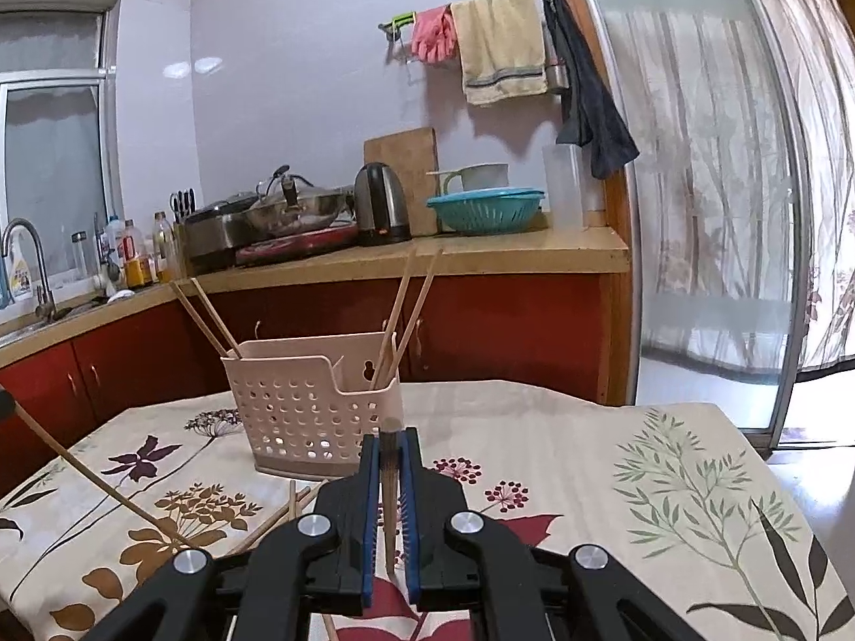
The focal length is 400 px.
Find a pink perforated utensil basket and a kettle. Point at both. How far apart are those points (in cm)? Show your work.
Pink perforated utensil basket: at (305, 400), depth ≈ 38.4 cm
Kettle: at (382, 213), depth ≈ 99.8 cm
Offset across the image ≈ 40.0 cm
Depth offset = 99.8 − 38.4 = 61.4 cm
Total distance = √(offset across the image² + depth offset²) = √(40.0² + 61.4²) = 73.3 cm
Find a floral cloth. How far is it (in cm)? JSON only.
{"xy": [669, 488], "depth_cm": 29.5}
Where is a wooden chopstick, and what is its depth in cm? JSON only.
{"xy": [378, 370], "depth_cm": 40.1}
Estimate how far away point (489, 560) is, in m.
0.063
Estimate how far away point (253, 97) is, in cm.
136.8
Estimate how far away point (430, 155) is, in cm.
111.4
